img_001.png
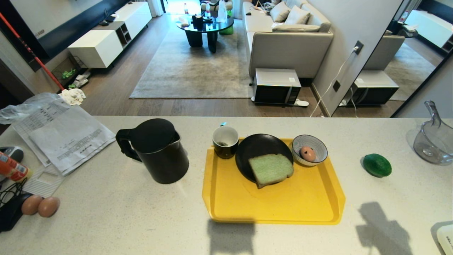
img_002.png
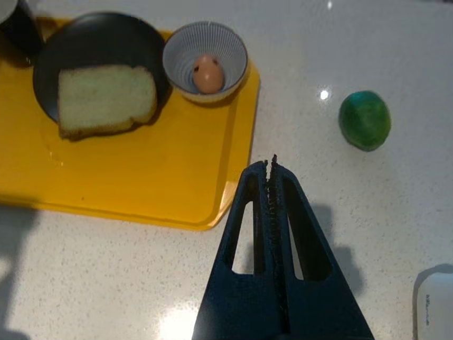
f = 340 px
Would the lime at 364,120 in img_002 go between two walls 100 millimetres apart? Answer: Yes.
